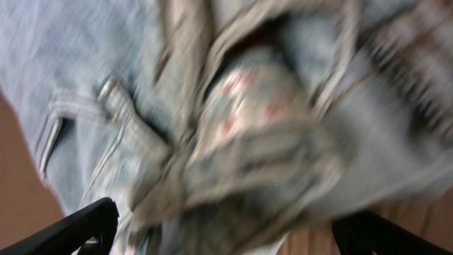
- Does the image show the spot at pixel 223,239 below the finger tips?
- Yes.
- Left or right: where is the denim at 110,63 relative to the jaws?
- Left.
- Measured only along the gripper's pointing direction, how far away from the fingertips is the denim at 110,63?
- Approx. 0.039 m.
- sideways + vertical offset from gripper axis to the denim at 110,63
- Left: 0.054 m, up: 0.053 m.
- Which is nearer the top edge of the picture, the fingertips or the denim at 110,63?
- The denim at 110,63.
